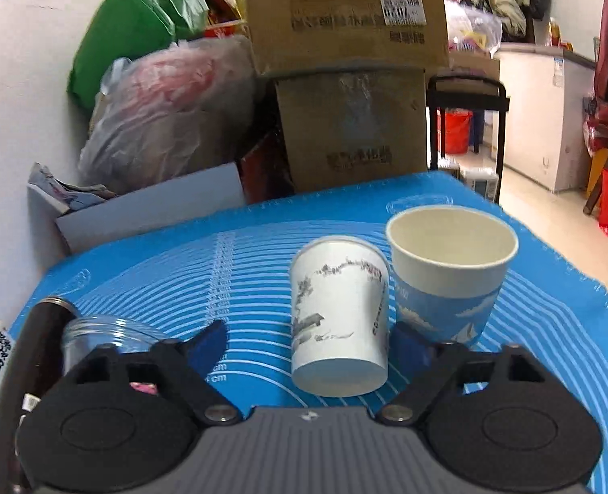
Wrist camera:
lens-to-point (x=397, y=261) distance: 5.3 in
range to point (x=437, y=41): 11.7 in
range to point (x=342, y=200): 15.4 in
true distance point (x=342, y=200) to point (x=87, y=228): 16.5 in
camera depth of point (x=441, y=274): 4.6 in
